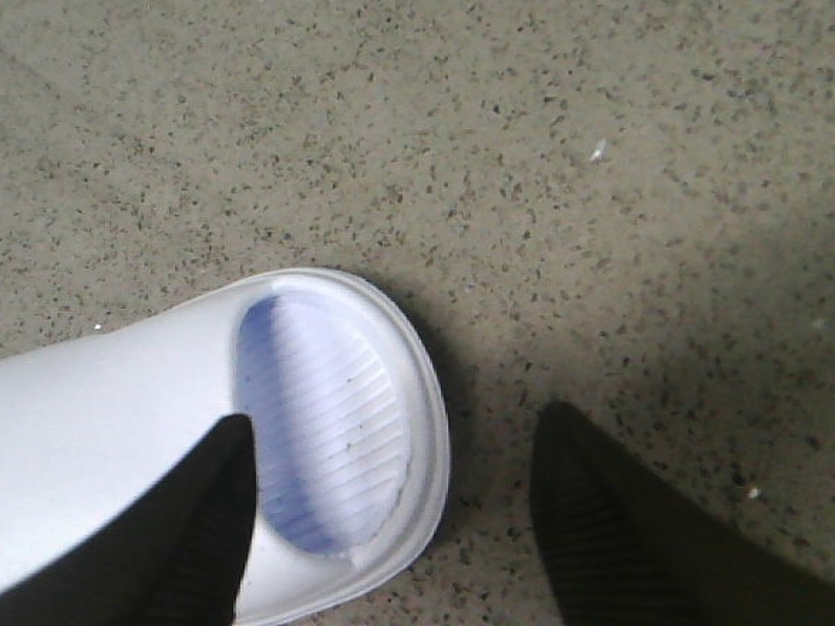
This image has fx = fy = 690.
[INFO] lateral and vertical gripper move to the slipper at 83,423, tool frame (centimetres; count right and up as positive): -8.4, -3.4
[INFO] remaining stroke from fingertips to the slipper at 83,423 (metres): 0.065
